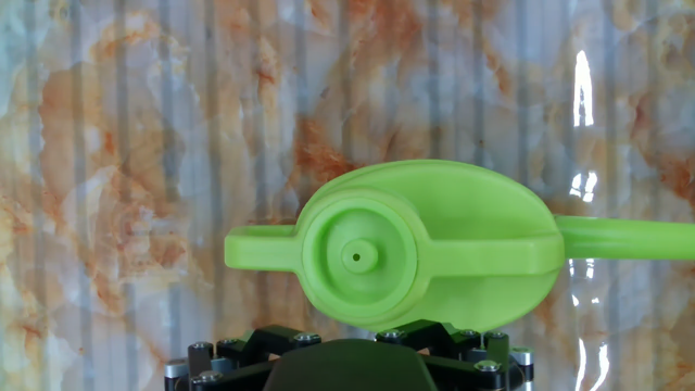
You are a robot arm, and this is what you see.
Operator: What depth would a depth sensor at the camera report for the surface at 45,224?
(1) 37.5 inches
(2) 17.6 inches
(3) 3.9 inches
(4) 8.3 inches
Robot: (2) 17.6 inches
Operator: Let me know whether the surface at 258,285 is farther from the camera than 10 inches.
(1) Yes
(2) No
Robot: (1) Yes
Operator: Roughly how far is the surface at 258,285 from the surface at 45,224 in the actual scene?
(1) 36.2 inches
(2) 3.7 inches
(3) 16.9 inches
(4) 7.9 inches
Robot: (4) 7.9 inches
Operator: Please compute the straight-line distance between the surface at 293,190 and the surface at 346,293.
(1) 10.9 inches
(2) 17.5 inches
(3) 6.7 inches
Robot: (3) 6.7 inches
Operator: Hey, which is nearer the camera, the surface at 276,223 or the surface at 346,293?
(1) the surface at 346,293
(2) the surface at 276,223
Robot: (1) the surface at 346,293
Operator: I wonder if the surface at 411,294 is further away from the camera than the surface at 293,190.
(1) No
(2) Yes
Robot: (1) No
